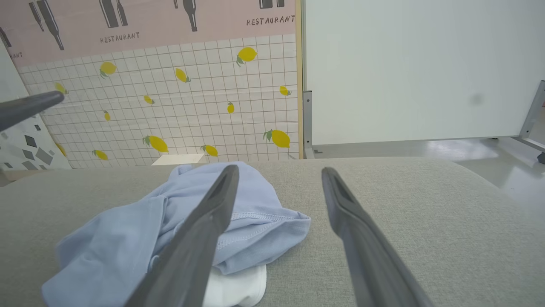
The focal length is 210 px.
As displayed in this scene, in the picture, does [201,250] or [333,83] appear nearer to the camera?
[201,250]

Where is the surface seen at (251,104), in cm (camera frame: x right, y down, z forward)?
(-9.0, -20.8, 88.9)

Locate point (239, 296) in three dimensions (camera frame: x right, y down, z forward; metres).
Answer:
(-0.031, 0.132, 0.192)

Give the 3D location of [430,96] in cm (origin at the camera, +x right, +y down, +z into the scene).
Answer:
(76.3, -27.8, 99.9)

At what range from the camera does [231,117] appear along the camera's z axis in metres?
0.922

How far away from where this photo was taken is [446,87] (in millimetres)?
974

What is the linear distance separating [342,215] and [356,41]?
1035 millimetres

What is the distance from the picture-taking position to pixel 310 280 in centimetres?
21.3

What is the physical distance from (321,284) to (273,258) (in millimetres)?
54

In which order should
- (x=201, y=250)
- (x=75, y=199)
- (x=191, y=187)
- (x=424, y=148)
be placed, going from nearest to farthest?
(x=201, y=250) < (x=191, y=187) < (x=75, y=199) < (x=424, y=148)

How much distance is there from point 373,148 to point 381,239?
122.3 centimetres

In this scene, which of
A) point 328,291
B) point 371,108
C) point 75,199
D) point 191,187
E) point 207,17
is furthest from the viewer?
point 371,108

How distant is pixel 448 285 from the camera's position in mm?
199

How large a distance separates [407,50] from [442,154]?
0.586 metres

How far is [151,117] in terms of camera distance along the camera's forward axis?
942mm

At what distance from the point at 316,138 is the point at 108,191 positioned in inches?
37.07

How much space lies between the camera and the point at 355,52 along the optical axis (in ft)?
3.055

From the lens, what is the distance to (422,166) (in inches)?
15.89

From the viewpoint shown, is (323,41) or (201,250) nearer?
(201,250)

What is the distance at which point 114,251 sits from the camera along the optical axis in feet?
0.622

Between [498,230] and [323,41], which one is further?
[323,41]

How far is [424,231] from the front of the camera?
259mm

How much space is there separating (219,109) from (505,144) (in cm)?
156.5
